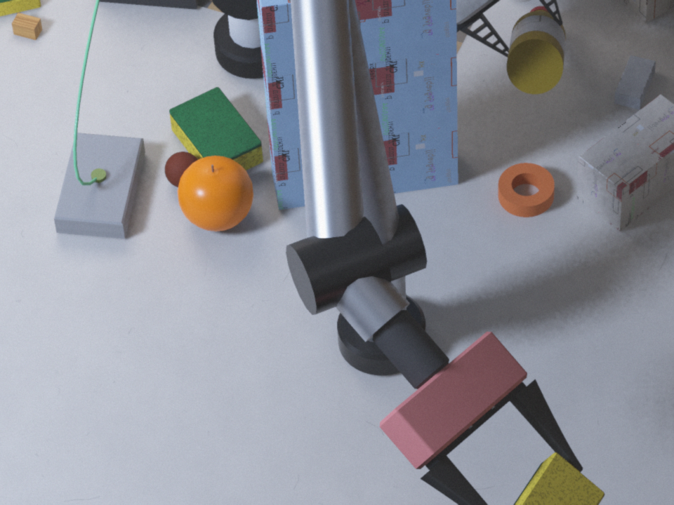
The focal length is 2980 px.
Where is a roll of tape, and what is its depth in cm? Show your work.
Position in the image: (525, 202)
Edges: (498, 190), (553, 190)
Size in pixels = 553 - 498 = 55 px
Actual size ~ 6.0 cm
Distance = focal length * actual size / size in pixels = 2980 * 6.0 / 55 = 325.1 cm
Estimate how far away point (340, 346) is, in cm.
310.2
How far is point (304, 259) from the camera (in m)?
2.730
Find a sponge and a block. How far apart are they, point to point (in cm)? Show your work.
Sponge: at (215, 129), depth ~ 326.3 cm
Block: at (27, 26), depth ~ 338.8 cm
Difference across the image ~ 25.2 cm
Depth difference = 338.8 - 326.3 = 12.5 cm
Distance = sqrt(difference across the image**2 + depth difference**2) = sqrt(25.2**2 + 12.5**2) = 28.1 cm
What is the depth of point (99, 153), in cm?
325.6
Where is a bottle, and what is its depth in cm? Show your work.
Position in the image: (536, 52)
Edges: (509, 46), (563, 53)
Size in pixels = sqrt((563 - 509)**2 + (53 - 46)**2) = 54 px
Actual size ~ 5.8 cm
Distance = focal length * actual size / size in pixels = 2980 * 5.8 / 54 = 320.1 cm
